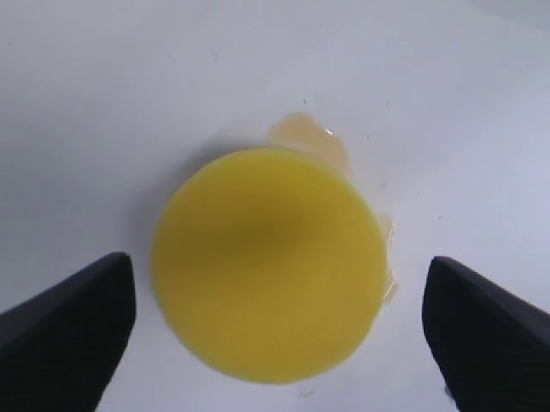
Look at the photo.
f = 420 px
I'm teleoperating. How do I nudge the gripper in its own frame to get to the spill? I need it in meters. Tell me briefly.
Move 0.016 meters right, 0.027 meters up and 0.093 meters forward.
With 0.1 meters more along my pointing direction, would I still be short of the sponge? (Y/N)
N
